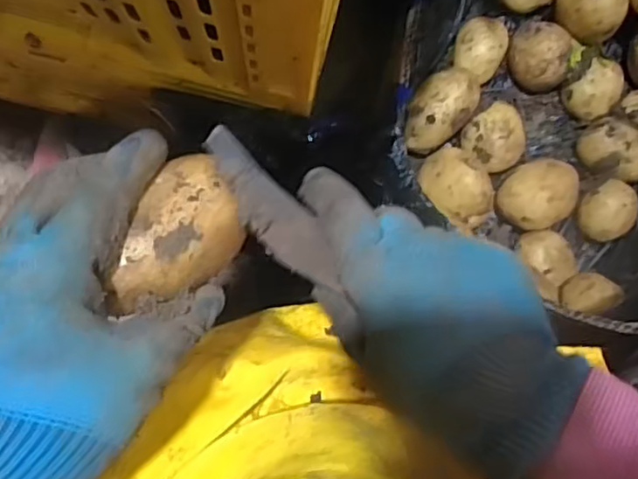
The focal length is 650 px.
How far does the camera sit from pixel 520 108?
746 millimetres

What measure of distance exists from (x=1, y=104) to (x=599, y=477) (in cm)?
69.8

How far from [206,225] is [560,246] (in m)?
0.492

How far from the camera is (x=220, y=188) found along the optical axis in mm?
295

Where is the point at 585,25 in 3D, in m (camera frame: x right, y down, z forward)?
(0.291, -0.233, 0.700)

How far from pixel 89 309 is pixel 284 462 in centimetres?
12.6

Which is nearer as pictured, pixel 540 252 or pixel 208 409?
pixel 208 409

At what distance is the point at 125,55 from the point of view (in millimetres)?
472

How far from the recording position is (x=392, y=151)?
0.460m

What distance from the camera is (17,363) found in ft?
0.758

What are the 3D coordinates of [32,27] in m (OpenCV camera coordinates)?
(-0.202, -0.150, 0.470)

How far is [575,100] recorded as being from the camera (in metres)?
0.730

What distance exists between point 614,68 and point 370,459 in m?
0.590

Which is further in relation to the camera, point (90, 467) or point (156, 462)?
point (156, 462)

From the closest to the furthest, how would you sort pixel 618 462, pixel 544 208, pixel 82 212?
pixel 618 462 → pixel 82 212 → pixel 544 208

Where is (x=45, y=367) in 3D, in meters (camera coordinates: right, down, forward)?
(-0.096, 0.045, 0.233)

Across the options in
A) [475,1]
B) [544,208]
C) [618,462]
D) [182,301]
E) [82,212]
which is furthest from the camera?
[475,1]

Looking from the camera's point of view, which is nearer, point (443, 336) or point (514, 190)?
point (443, 336)

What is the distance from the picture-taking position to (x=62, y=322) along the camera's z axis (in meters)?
0.237

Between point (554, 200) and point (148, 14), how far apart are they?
17.89 inches

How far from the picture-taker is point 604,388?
0.828 ft

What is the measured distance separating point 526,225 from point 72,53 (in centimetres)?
46.4

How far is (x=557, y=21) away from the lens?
73.3 cm
